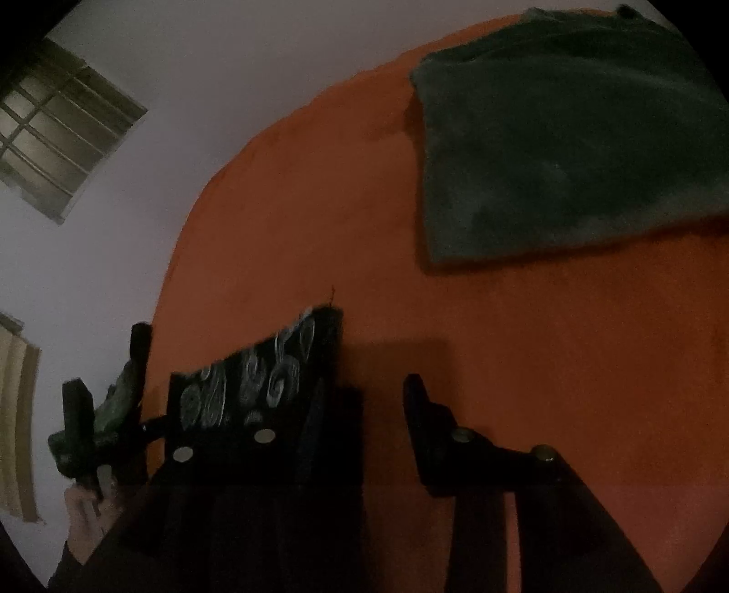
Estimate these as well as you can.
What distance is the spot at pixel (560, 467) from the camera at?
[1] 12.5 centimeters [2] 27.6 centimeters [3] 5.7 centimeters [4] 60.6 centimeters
3
